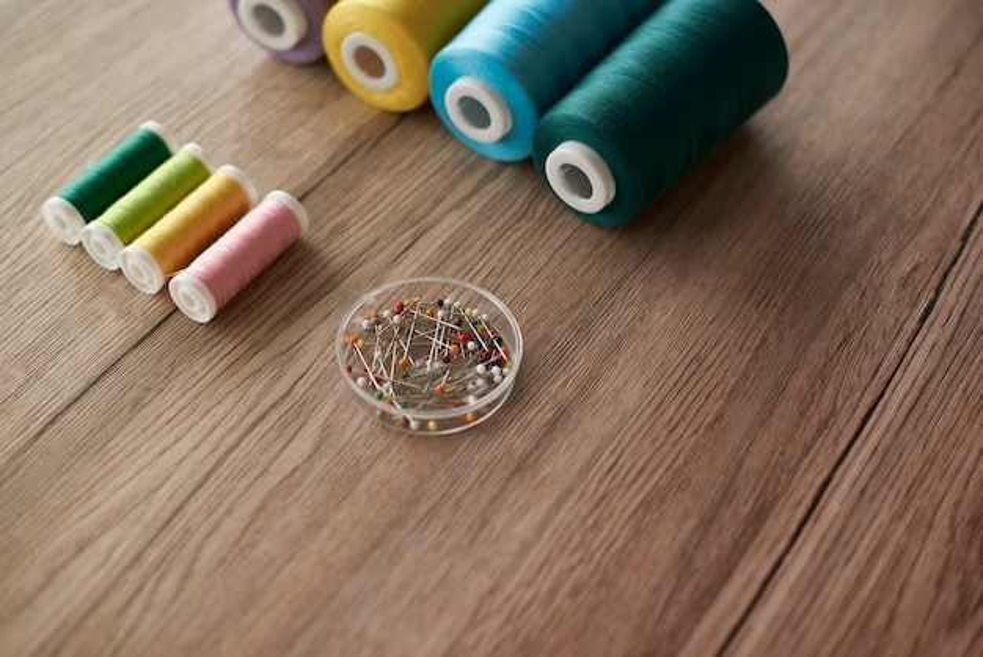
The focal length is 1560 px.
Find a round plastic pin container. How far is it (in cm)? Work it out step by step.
Position in the image: (429, 354)
Edges: (338, 352), (520, 357)
Apparent size = sqrt((520 - 338)^2 + (357 - 352)^2) = 182 px
Actual size: about 6.4 cm
Distance from the camera = focal length * actual size / apparent size = 1560 * 6.4 / 182 = 54.9 cm
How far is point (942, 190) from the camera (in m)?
0.58
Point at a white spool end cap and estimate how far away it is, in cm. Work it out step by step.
Position in the image: (580, 176)
Edges: (555, 148), (606, 206)
Apparent size = sqrt((606 - 555)^2 + (206 - 148)^2) = 77 px
Actual size: about 2.8 cm
Distance from the camera = focal length * actual size / apparent size = 1560 * 2.8 / 77 = 56.7 cm
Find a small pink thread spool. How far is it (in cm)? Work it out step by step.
Position in the image: (237, 256)
Edges: (179, 308), (299, 201)
Apparent size = sqrt((299 - 179)^2 + (308 - 201)^2) = 161 px
Actual size: about 5.6 cm
Distance from the camera = focal length * actual size / apparent size = 1560 * 5.6 / 161 = 54.3 cm
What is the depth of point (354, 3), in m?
0.58
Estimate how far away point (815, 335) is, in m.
0.54
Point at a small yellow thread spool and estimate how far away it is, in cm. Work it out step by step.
Position in the image: (187, 230)
Edges: (129, 280), (247, 178)
Apparent size = sqrt((247 - 129)^2 + (280 - 178)^2) = 156 px
Actual size: about 5.5 cm
Distance from the camera = focal length * actual size / apparent size = 1560 * 5.5 / 156 = 55.0 cm
